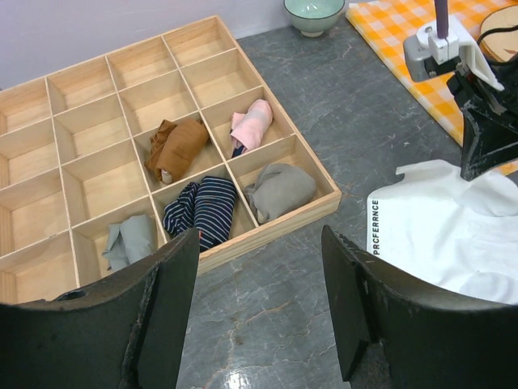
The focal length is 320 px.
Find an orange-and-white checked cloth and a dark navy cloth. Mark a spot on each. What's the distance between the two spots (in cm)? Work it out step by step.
Orange-and-white checked cloth: pixel (385, 22), depth ≈ 62.3 cm
Dark navy cloth: pixel (216, 196), depth ≈ 41.1 cm
Offset in the image plane ≈ 45.9 cm
Depth offset = 62.3 − 41.1 = 21.2 cm
Straight-line distance = √(offset in the image plane² + depth offset²) = √(45.9² + 21.2²) = 50.6 cm
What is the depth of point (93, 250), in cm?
43.1
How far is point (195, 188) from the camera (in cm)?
42.8
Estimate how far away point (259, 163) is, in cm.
46.6
